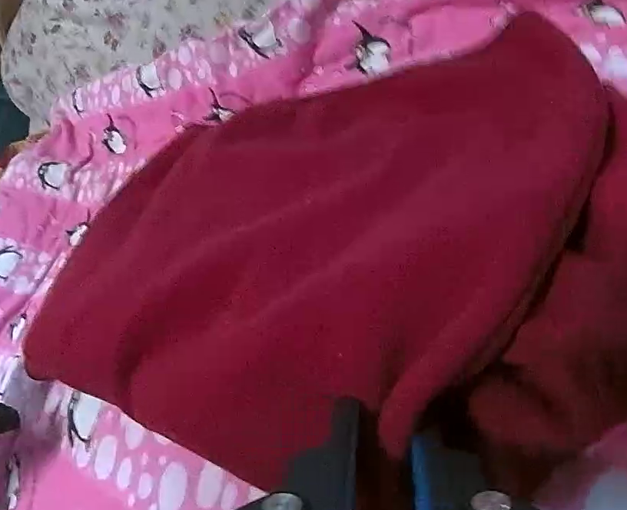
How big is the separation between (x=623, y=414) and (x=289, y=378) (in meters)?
0.10

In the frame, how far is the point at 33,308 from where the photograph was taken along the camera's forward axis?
1.514 feet

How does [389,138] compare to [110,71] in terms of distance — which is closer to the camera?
[389,138]

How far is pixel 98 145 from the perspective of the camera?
0.59 m

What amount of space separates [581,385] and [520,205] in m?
0.06

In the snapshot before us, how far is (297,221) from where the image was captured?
0.615 feet

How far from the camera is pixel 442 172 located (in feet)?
0.56

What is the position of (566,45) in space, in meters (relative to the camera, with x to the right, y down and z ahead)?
(0.115, -0.102, 0.185)

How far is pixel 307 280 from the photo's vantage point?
6.32 inches

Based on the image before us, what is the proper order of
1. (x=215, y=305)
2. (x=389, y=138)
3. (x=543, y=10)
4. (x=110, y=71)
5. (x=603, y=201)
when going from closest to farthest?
(x=603, y=201) < (x=215, y=305) < (x=389, y=138) < (x=543, y=10) < (x=110, y=71)

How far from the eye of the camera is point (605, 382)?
4.03 inches

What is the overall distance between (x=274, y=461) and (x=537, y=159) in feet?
0.43

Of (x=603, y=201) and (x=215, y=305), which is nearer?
(x=603, y=201)

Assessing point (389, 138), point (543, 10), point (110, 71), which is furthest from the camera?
point (110, 71)

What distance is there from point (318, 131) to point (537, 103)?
128 millimetres

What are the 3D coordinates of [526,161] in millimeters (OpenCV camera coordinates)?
(72, -33, 148)

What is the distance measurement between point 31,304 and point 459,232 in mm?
504

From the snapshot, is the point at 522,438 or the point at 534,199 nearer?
the point at 522,438

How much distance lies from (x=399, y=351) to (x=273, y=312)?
4.8 centimetres

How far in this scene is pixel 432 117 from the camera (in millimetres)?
211

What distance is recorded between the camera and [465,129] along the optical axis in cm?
18.8

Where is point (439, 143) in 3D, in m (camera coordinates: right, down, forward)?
(0.051, -0.047, 0.188)

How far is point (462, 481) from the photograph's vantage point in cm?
8.0
